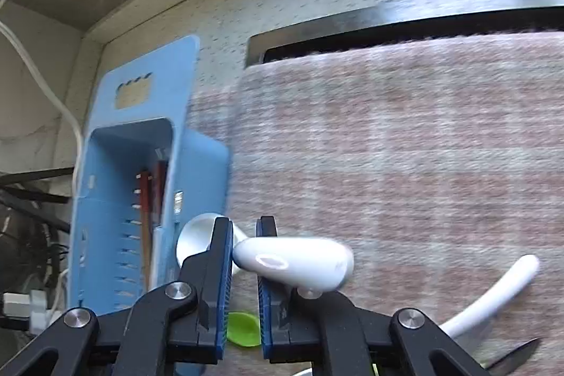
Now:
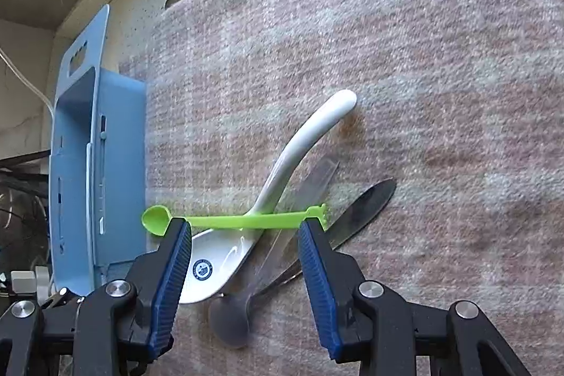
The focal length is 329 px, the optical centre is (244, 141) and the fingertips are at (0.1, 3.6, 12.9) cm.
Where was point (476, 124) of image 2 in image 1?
out of view
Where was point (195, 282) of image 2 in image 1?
out of view
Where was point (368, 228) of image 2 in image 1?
out of view
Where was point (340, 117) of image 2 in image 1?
[523, 285]
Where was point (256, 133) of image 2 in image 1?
[410, 272]
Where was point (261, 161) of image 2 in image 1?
[407, 302]
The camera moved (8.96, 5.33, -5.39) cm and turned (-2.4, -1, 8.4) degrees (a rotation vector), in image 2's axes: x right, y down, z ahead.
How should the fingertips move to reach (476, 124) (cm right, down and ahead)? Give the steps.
Same point in image 1: out of view, so can't triangulate
Depth ≈ 11.3 cm
Right of the camera ≈ 9.8 cm
Down from the camera ≈ -0.7 cm
From the fingertips = (right, down, depth) − fingertips = (9.8, -0.7, 11.3) − (0.1, 3.6, 12.9) = (9.7, -4.3, -1.6) cm
Between the fingers? no
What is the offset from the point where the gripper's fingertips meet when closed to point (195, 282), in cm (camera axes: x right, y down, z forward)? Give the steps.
Same point in image 1: out of view, so can't triangulate
Depth ≈ 20.3 cm
Right of the camera ≈ -3.2 cm
Down from the camera ≈ 9.4 cm
From the fingertips = (right, down, depth) − fingertips = (-3.2, 9.4, 20.3) − (0.1, 3.6, 12.9) = (-3.3, 5.8, 7.4) cm
Between the fingers? no
